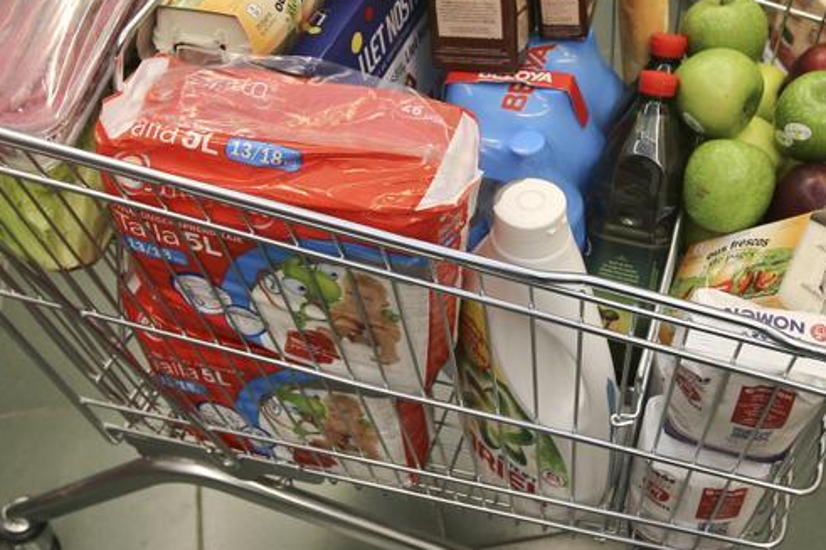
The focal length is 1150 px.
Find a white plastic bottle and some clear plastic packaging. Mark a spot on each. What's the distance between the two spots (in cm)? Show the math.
White plastic bottle: at (540, 357), depth ≈ 86.2 cm
Clear plastic packaging: at (34, 7), depth ≈ 91.8 cm
Difference across the image ≈ 48.1 cm
Depth difference = 91.8 − 86.2 = 5.6 cm
Distance = √(difference across the image² + depth difference²) = √(48.1² + 5.6²) = 48.4 cm
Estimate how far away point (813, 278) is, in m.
0.812
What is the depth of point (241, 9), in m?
0.871
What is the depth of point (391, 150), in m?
0.799
